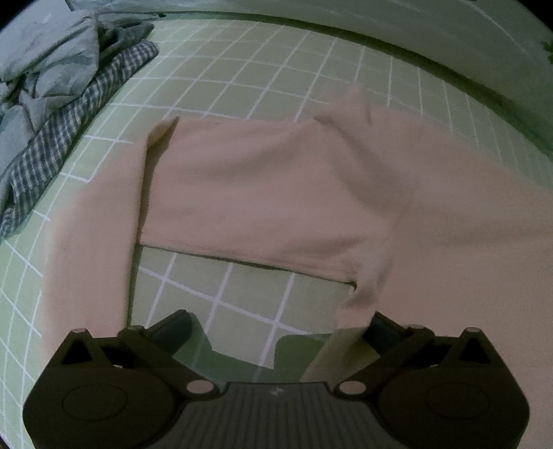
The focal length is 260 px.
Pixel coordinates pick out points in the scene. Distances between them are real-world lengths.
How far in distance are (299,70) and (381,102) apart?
0.085 meters

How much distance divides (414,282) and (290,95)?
0.180 m

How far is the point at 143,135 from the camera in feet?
0.596

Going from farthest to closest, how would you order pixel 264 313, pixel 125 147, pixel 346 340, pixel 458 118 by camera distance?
1. pixel 458 118
2. pixel 125 147
3. pixel 264 313
4. pixel 346 340

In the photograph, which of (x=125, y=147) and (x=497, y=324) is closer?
(x=497, y=324)

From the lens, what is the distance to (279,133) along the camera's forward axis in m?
0.183

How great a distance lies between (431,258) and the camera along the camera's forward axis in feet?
0.512

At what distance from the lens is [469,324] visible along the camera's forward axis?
142 millimetres

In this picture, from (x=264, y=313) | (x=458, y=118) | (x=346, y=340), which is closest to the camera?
(x=346, y=340)

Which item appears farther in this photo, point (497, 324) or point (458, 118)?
point (458, 118)

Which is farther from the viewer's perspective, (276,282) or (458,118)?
(458,118)

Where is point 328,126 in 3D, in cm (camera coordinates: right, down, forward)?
(3.4, -9.4, 18.3)

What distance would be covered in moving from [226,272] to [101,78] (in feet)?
0.799

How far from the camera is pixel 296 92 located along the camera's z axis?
20.1cm

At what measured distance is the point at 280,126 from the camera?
0.613 ft

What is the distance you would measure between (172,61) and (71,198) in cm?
18.3

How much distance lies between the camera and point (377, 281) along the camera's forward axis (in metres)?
0.148

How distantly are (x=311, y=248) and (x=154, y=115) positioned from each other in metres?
0.179

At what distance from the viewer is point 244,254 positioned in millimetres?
155

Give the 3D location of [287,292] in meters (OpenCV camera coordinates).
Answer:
(0.002, 0.025, 0.150)

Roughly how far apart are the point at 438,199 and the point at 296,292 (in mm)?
124

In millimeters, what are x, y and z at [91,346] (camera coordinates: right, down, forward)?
(-67, 34, 68)

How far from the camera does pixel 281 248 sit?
157 mm
